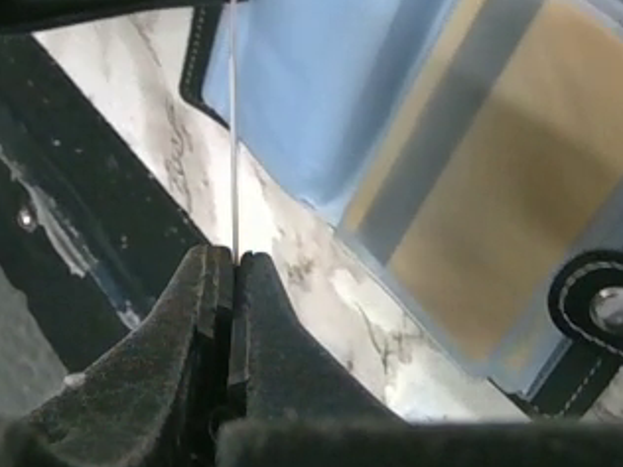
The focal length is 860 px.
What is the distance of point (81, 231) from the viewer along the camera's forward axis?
36.2cm

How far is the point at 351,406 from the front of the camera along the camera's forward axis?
0.267 feet

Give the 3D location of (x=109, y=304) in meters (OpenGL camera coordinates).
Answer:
(-0.084, -0.029, -0.355)

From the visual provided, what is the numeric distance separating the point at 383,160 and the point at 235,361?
13.3cm

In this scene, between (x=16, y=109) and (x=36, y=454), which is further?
(x=16, y=109)

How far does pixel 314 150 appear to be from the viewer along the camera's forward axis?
237mm

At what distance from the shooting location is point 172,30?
0.29m

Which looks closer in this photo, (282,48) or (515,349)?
(515,349)

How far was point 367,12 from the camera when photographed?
212 mm

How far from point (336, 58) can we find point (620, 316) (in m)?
0.10

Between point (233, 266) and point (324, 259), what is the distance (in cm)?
12.8

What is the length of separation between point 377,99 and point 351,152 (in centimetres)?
1.8

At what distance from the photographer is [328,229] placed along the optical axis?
0.26m

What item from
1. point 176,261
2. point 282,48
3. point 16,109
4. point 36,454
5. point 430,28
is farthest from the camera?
point 16,109

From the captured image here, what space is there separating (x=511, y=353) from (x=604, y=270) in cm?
5.4

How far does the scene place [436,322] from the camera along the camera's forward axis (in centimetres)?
22.3

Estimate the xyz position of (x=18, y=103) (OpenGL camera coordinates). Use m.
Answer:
(-0.135, 0.060, -0.383)

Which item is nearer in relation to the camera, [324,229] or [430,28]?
[430,28]

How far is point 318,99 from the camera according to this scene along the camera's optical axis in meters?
0.23

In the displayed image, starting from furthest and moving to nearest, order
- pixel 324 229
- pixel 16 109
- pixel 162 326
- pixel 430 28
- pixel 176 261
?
1. pixel 16 109
2. pixel 176 261
3. pixel 324 229
4. pixel 430 28
5. pixel 162 326

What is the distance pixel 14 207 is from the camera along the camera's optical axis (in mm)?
399

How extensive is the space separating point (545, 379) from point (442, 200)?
1.90 inches

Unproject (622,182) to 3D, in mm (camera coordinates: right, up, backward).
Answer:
(63, 11, -178)
